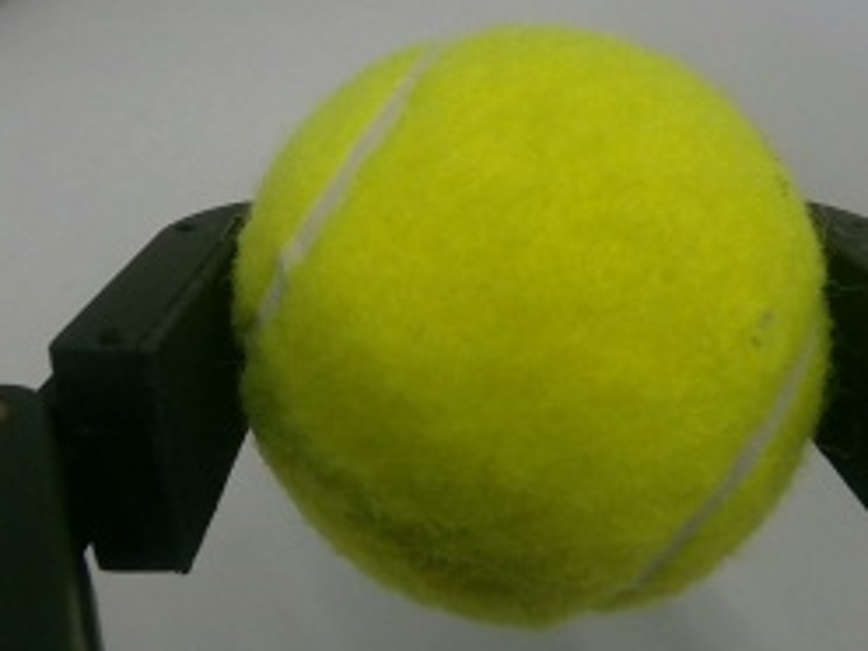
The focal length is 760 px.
Query: I'm curious how wide the tennis ball is.
Result: 64 millimetres
